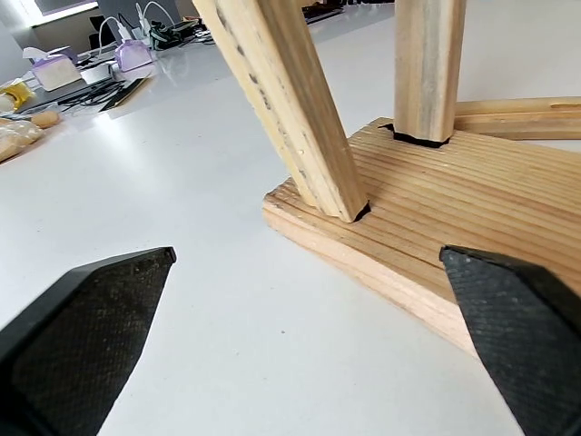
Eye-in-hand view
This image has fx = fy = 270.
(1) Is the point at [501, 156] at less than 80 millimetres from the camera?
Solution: Nope
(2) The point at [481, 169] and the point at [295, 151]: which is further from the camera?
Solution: I think the point at [481, 169].
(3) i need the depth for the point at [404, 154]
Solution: Somewhere near 190 millimetres.
